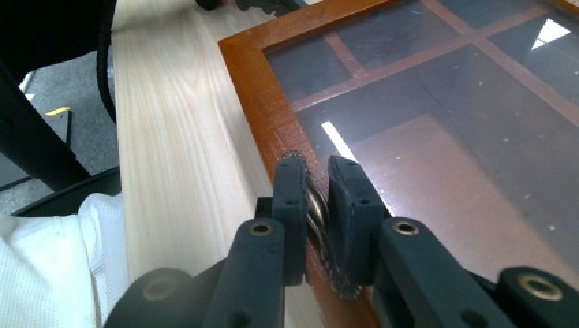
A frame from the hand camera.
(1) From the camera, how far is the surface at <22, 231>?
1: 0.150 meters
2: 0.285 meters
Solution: 2
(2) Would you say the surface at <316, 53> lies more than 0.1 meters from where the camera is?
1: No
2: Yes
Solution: 2
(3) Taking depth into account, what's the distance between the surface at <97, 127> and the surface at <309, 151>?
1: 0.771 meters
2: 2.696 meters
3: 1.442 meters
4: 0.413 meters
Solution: 3
